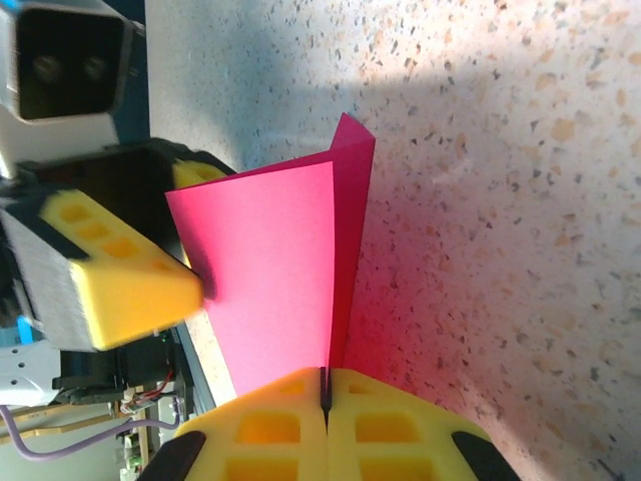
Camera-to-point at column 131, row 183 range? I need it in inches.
7.5in

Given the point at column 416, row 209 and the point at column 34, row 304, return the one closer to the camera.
The point at column 416, row 209

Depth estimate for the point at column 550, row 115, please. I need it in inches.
2.9in

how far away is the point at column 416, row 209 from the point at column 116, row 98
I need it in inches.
5.7in

